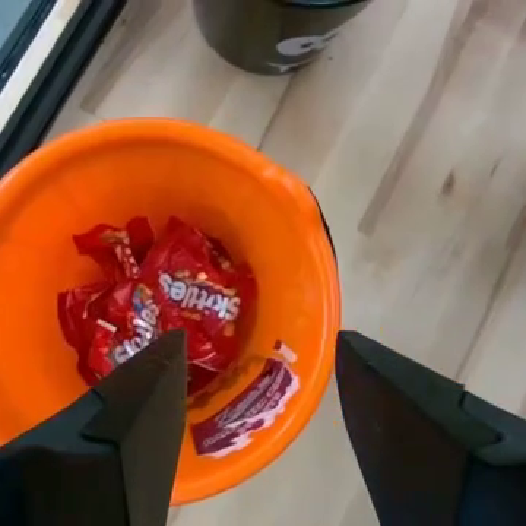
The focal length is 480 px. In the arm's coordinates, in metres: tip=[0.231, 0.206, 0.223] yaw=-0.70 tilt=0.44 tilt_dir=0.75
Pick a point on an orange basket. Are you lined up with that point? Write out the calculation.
Orange basket: pixel (13, 263)
Going straight down, the gripper lands at: (223, 327)
Error right in the image ≈ -0.101 m
Error up in the image ≈ 0.031 m
Image right, in the arm's axes = (cos(yaw), sin(yaw)) = (cos(-0.70), sin(-0.70)) = (0.765, -0.644)
Image up, in the arm's axes = (-sin(yaw), cos(yaw)) = (0.644, 0.765)
Move = error right × image right + error up × image up = -0.101 × (0.765, -0.644) + 0.031 × (0.644, 0.765) = (-0.057, 0.089) m
Goal = tip + move = (0.231, 0.206) + (-0.057, 0.089) = (0.174, 0.295) m
Distance to move = √((-0.057)² + 0.089²) = 0.106 m
Lined up (within 0.02 m)? 0.106 ≥ 0.02, so no
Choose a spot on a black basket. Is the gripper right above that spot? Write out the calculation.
Black basket: pixel (275, 31)
Going straight down, the gripper lands at: (223, 327)
Error right in the image ≈ 0.029 m
Error up in the image ≈ 0.167 m
Image right, in the arm's axes = (cos(yaw), sin(yaw)) = (cos(-0.70), sin(-0.70)) = (0.765, -0.644)
Image up, in the arm's axes = (-sin(yaw), cos(yaw)) = (0.644, 0.765)
Move = error right × image right + error up × image up = 0.029 × (0.765, -0.644) + 0.167 × (0.644, 0.765) = (0.130, 0.109) m
Goal = tip + move = (0.231, 0.206) + (0.130, 0.109) = (0.361, 0.315) m
Distance to move = √(0.130² + 0.109²) = 0.170 m
Lined up (within 0.02 m)? 0.170 ≥ 0.02, so no
